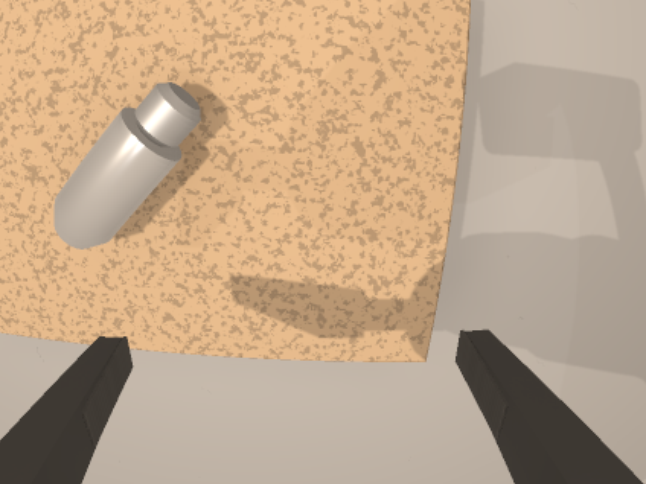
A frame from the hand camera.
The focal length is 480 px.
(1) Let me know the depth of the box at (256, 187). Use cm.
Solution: ~14.1 cm
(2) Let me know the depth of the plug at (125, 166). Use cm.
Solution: ~11.6 cm
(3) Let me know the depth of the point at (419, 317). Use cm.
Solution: ~16.0 cm
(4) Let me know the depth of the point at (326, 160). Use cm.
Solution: ~13.8 cm
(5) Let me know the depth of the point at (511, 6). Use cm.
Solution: ~14.7 cm
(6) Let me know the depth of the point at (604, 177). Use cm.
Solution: ~17.2 cm
